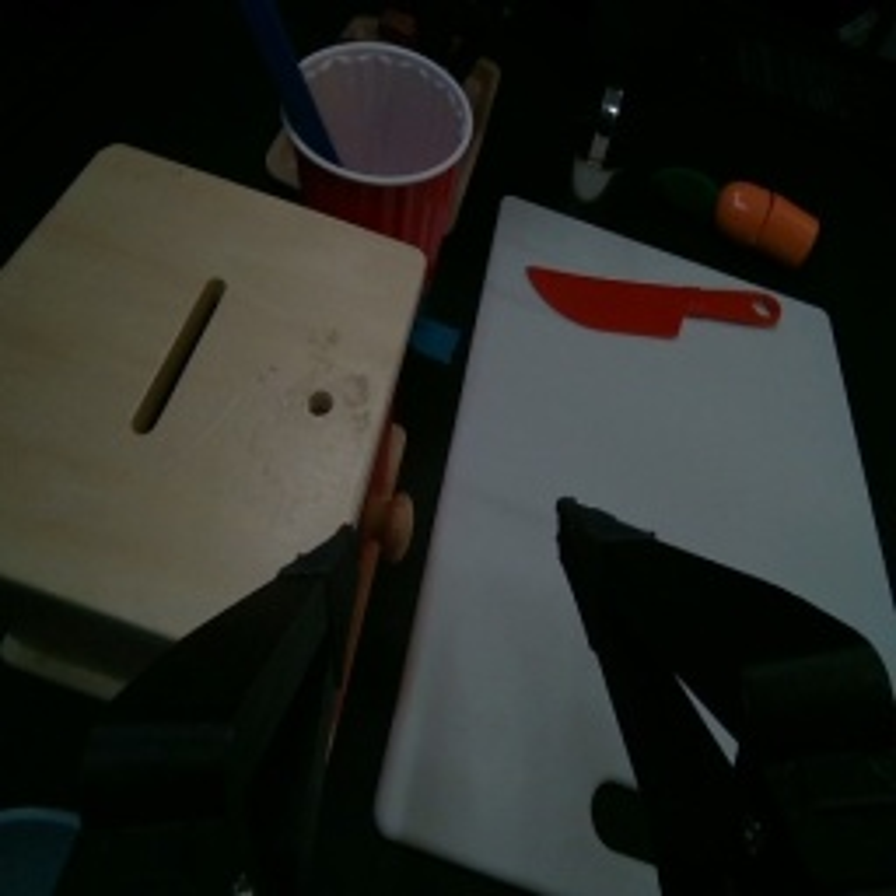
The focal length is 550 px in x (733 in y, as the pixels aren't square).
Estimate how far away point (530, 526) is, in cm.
30.6
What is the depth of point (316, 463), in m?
0.178
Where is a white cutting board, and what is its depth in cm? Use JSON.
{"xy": [736, 446], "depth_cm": 35.6}
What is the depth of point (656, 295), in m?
0.405
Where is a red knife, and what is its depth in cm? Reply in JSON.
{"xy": [600, 302], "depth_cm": 39.2}
